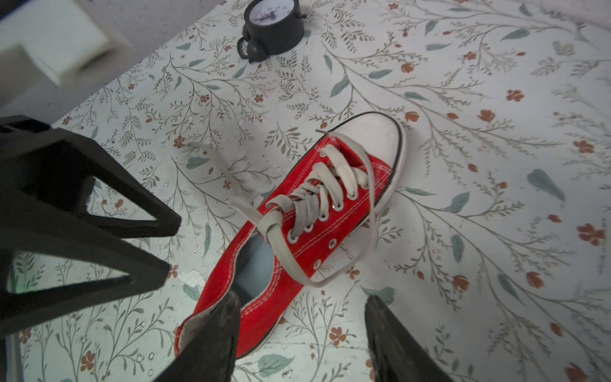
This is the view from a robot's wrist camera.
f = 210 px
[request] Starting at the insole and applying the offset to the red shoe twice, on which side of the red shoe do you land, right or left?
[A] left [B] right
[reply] B
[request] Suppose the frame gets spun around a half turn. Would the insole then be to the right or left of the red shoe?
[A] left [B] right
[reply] B
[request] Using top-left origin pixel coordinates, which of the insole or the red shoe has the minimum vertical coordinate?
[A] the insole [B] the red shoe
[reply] B
